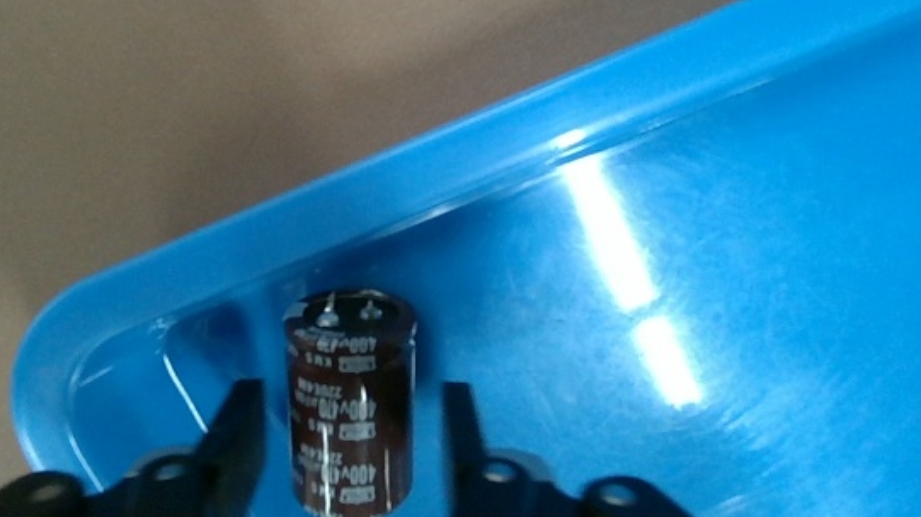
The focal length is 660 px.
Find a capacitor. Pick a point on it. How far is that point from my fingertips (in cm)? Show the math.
Where the fingertips would meet: at (350, 441), depth ≈ 16.4 cm
Capacitor: at (351, 410), depth ≈ 13.5 cm
Forward = object depth − fingertip depth = 13.5 − 16.4 = -2.9 cm
Right of the fingertips ≈ 0.2 cm
Down from the fingertips ≈ -1.8 cm
Straight-line distance = √(forward² + right² + down²) = √((-2.9)² + 0.2² + (-1.8)²) = 3.4 cm
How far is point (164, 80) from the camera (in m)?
0.15
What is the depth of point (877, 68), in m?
0.14
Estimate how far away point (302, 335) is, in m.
0.14
